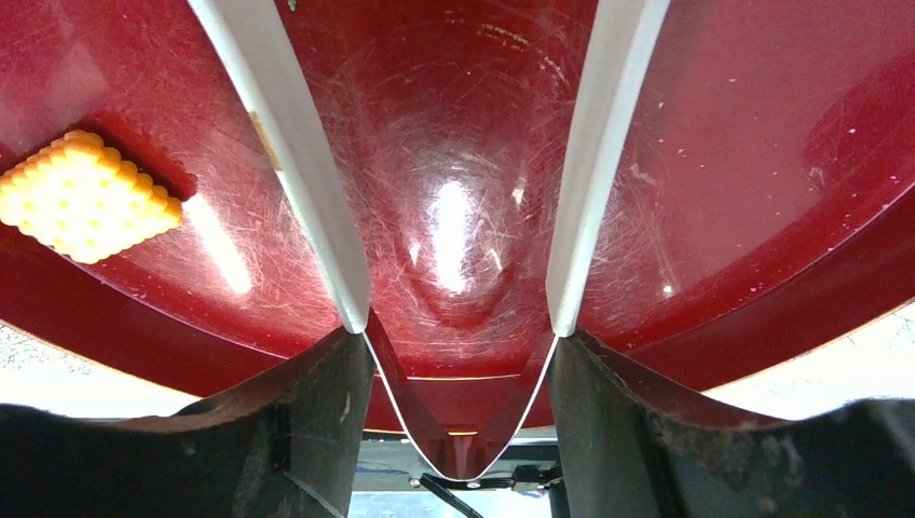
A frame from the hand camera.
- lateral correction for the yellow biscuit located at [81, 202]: Left.
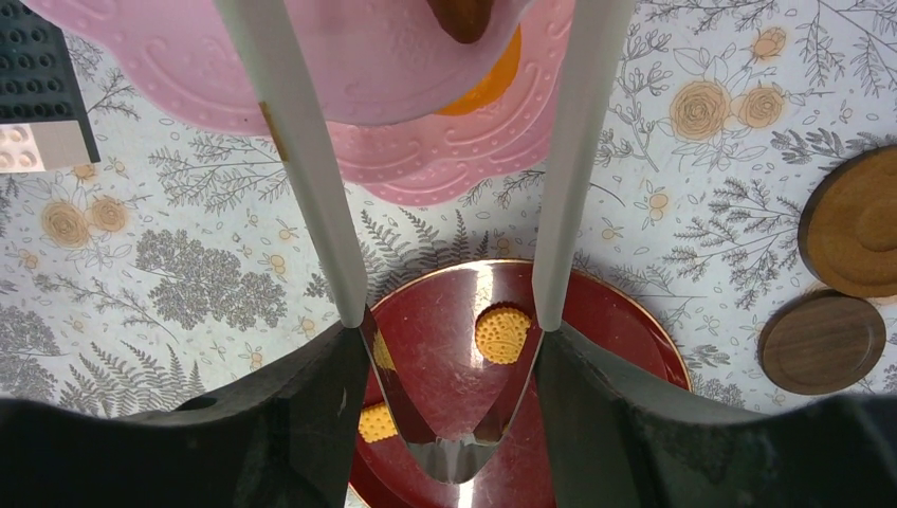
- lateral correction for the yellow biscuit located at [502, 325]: Right.
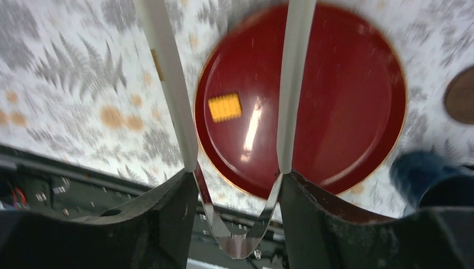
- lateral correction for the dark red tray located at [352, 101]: Right.
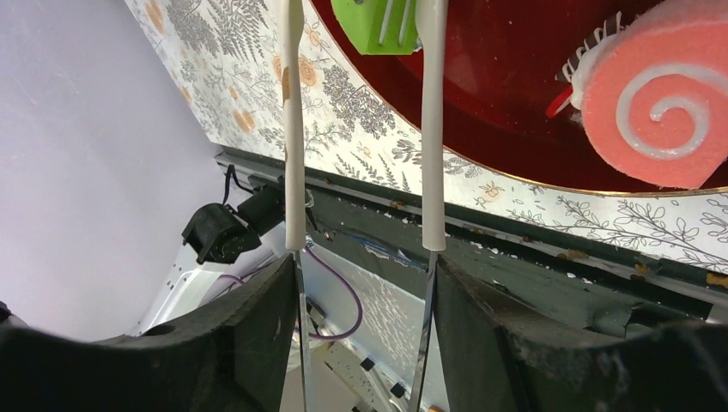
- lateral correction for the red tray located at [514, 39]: Right.
